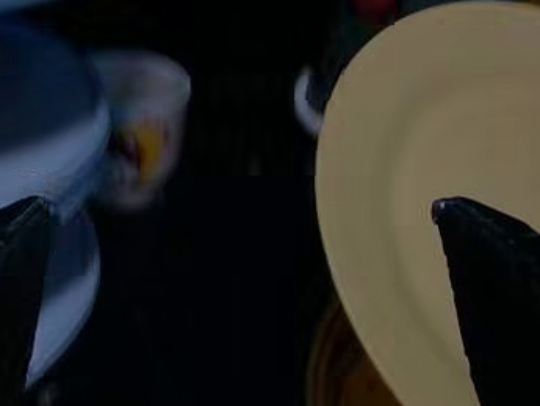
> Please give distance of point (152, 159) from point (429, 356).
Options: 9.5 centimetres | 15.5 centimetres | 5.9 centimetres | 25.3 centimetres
25.3 centimetres
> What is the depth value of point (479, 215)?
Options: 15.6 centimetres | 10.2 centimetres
10.2 centimetres
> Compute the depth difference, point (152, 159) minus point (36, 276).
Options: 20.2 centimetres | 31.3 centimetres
31.3 centimetres
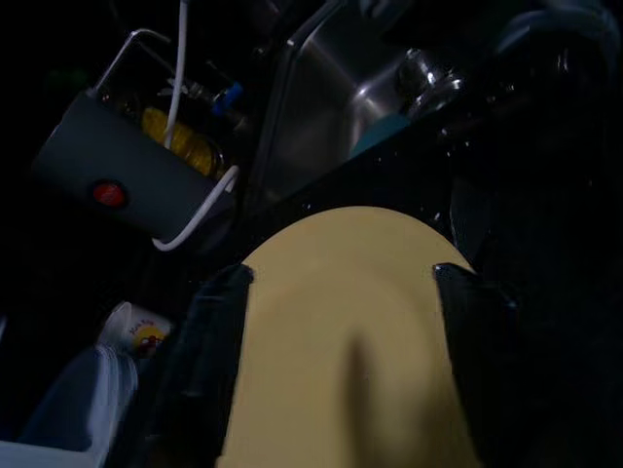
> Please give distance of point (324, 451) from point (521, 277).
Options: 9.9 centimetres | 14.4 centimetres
14.4 centimetres
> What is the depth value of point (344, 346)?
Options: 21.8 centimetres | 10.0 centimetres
21.8 centimetres
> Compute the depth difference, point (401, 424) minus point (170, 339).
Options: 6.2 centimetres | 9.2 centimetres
9.2 centimetres
